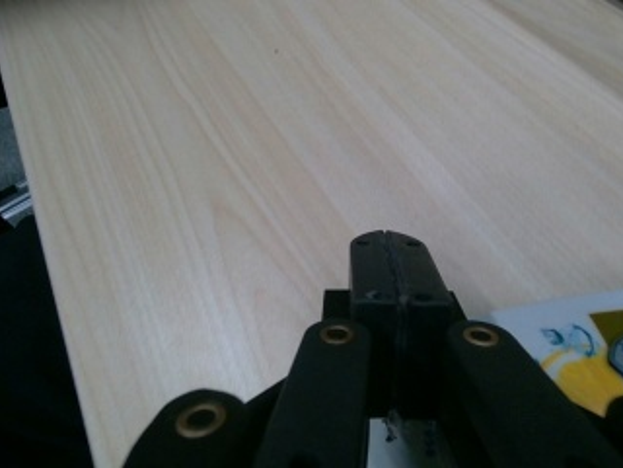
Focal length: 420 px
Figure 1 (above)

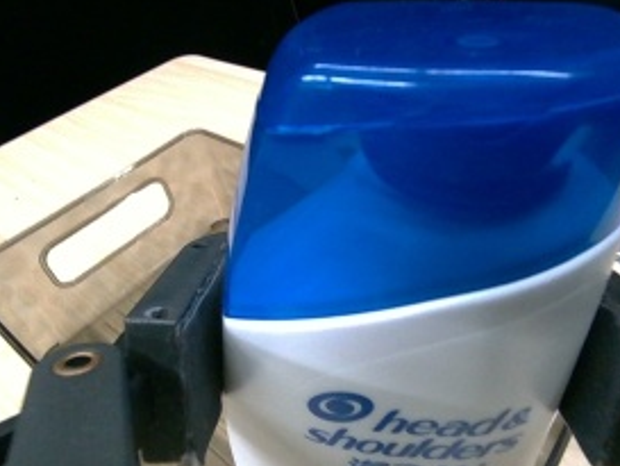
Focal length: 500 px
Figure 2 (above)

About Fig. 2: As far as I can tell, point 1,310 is 25.8 cm from the camera.
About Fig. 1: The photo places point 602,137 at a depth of 13.9 cm.
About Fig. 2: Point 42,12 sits 89.3 cm from the camera.
